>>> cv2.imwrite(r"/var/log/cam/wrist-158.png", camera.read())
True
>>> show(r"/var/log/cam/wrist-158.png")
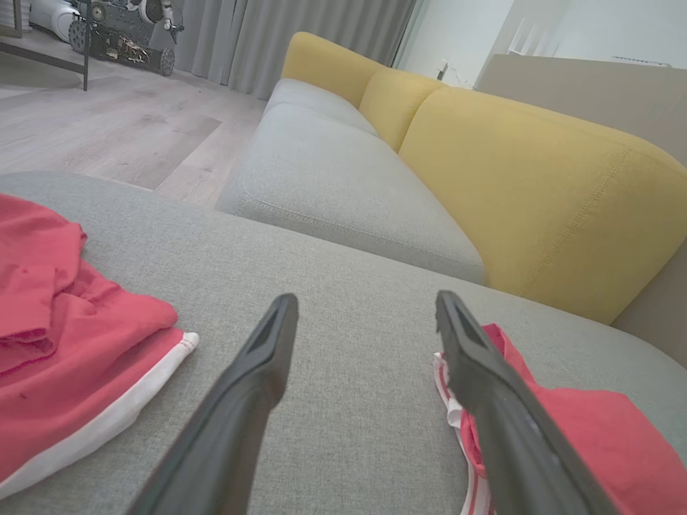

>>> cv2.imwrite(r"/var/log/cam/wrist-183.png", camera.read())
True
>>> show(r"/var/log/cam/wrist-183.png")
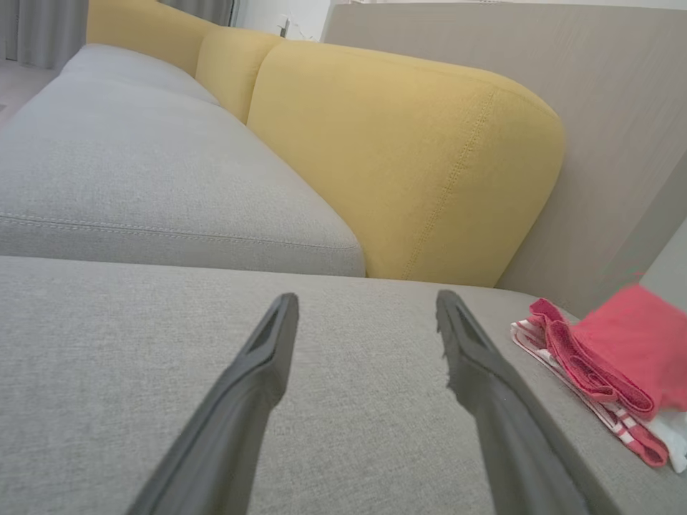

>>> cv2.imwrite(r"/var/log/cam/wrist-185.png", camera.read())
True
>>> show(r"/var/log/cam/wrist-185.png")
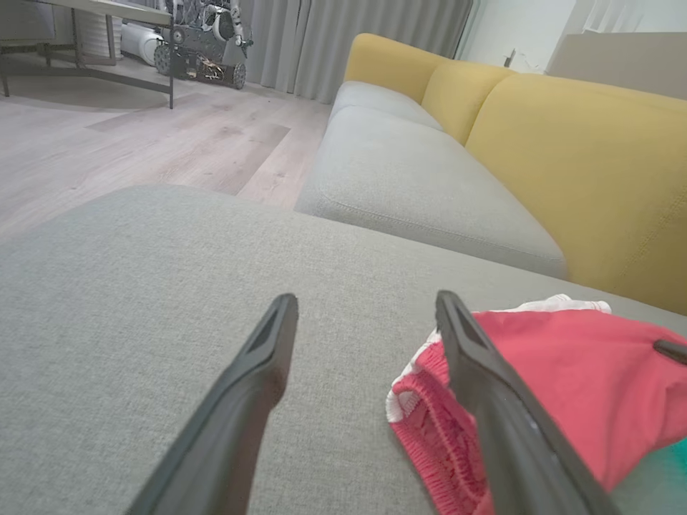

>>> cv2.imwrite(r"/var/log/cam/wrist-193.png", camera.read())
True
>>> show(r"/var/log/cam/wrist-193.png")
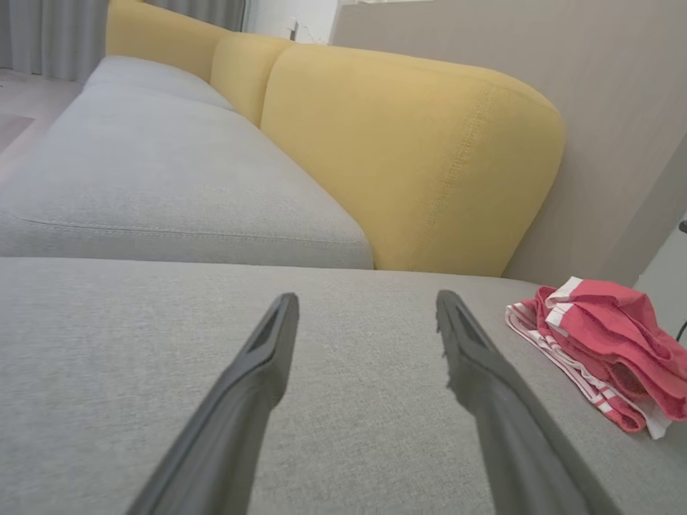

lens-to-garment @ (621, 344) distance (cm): 29.6
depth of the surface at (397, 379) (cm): 25.9
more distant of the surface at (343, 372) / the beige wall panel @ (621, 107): beige wall panel @ (621, 107)
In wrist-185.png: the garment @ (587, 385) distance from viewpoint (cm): 21.2
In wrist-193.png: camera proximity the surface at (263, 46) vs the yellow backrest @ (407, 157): yellow backrest @ (407, 157)
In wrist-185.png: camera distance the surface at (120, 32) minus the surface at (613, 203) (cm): 218.3
